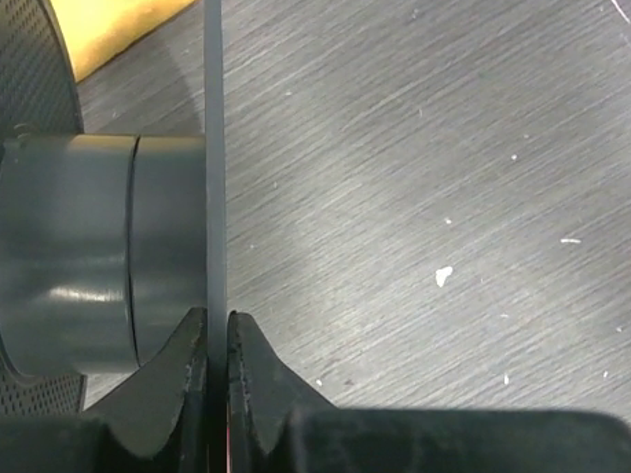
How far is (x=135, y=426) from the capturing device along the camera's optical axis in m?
0.074

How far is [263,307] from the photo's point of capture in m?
0.304

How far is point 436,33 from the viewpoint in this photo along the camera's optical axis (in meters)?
0.306

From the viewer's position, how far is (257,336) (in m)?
0.120

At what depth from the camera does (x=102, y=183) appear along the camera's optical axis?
0.164 meters

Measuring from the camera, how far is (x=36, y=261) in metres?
0.157

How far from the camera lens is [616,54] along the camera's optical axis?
0.316 m

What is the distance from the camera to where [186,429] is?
8.2 centimetres

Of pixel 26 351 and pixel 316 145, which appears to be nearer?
pixel 26 351

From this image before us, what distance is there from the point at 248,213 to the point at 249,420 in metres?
0.226

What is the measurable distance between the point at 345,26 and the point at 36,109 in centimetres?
16.5

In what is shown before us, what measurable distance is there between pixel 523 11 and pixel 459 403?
19.8 centimetres

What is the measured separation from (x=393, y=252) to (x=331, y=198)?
1.63 inches

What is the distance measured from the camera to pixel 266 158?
301mm

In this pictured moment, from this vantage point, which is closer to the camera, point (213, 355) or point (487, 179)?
point (213, 355)

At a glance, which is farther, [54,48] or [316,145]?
[316,145]

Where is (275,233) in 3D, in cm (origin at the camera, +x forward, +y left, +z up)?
(30.3, 2.1, 0.2)

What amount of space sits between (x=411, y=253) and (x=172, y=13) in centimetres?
16.7

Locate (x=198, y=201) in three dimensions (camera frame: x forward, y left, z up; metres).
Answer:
(0.163, 0.033, 0.010)

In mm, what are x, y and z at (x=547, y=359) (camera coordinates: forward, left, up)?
(320, -116, -63)

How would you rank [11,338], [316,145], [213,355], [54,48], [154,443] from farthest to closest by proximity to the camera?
[316,145], [54,48], [11,338], [213,355], [154,443]

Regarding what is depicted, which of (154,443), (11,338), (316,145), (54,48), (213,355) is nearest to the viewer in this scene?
(154,443)

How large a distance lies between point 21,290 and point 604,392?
290 mm
